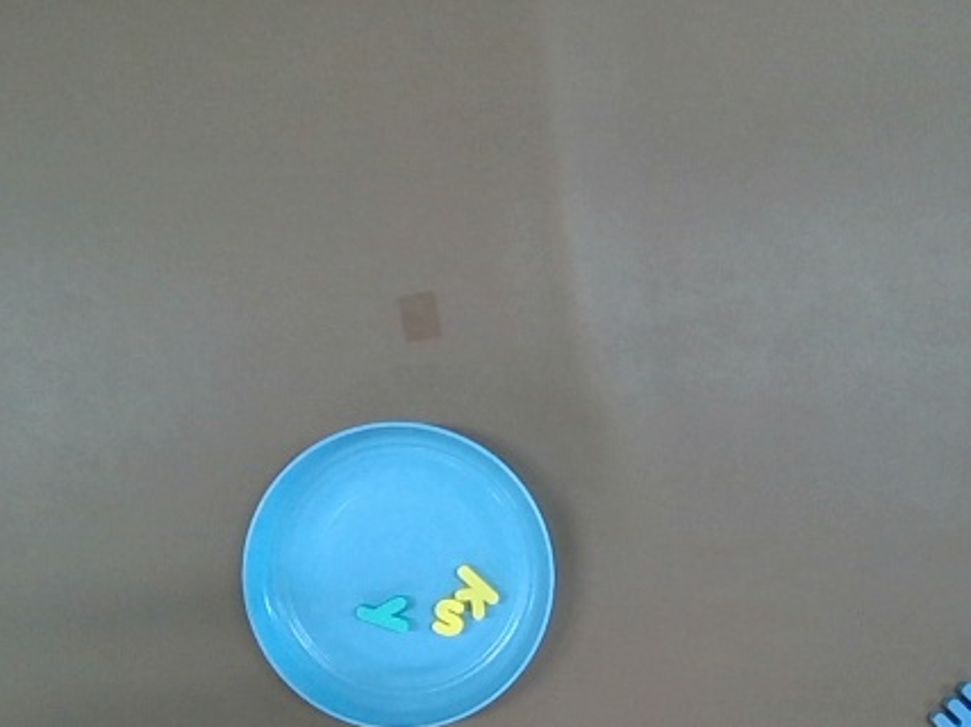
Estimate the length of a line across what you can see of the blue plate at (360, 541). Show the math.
Real size ≈ 19.6 cm
Edge pixels: (244, 577), (553, 577)
Size in pixels = 553 − 244 = 309 px
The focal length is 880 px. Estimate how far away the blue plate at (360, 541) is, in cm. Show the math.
Distance = focal length × real size ÷ size in pixels = 880 × 19.6 ÷ 309 = 55.8 cm
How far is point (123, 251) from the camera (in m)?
0.569
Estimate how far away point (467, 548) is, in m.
0.575
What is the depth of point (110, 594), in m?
0.583
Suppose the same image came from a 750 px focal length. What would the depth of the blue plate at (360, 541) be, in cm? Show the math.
Distance = focal length × real size ÷ size in pixels = 750 × 19.6 ÷ 309 = 47.6 cm
